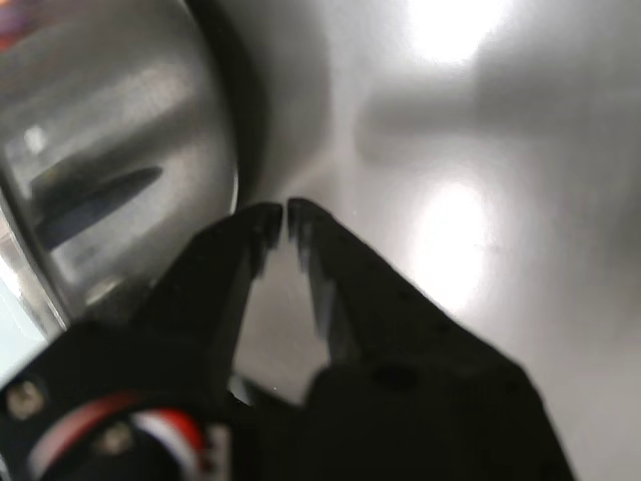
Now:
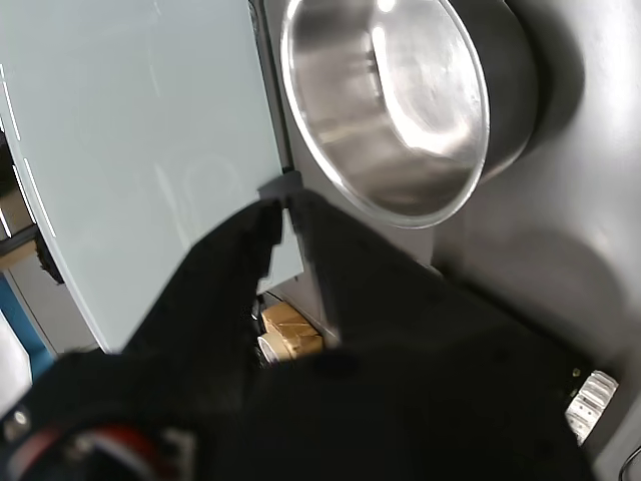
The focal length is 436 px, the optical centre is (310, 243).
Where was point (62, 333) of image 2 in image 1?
out of view
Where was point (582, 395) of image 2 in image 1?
out of view
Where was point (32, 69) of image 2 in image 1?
out of view
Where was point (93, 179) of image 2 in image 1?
out of view
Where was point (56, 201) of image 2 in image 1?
out of view
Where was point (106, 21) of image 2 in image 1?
out of view
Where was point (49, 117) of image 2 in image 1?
out of view
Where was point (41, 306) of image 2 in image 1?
out of view
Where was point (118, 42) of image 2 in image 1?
out of view
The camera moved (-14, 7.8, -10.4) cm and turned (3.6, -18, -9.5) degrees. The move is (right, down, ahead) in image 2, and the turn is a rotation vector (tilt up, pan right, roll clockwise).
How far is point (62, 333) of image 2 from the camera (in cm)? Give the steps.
Match in image 1: out of view, so can't triangulate
Depth by eye ≈ 349.5 cm
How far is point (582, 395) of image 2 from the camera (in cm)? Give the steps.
Match in image 1: out of view, so can't triangulate
Depth by eye ≈ 27.9 cm
